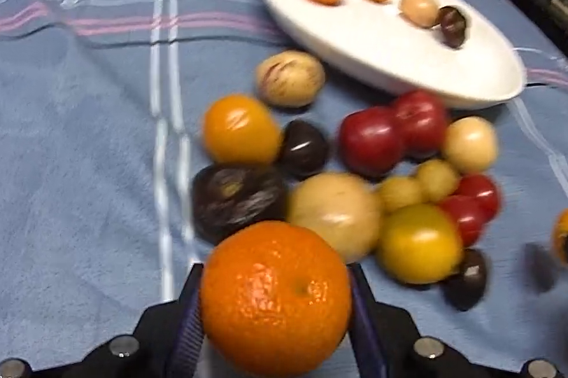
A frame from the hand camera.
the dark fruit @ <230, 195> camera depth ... 6.6 in
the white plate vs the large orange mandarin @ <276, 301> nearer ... The large orange mandarin
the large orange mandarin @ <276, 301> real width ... 1.6 in
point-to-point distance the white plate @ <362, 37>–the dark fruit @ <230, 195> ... 8.5 in
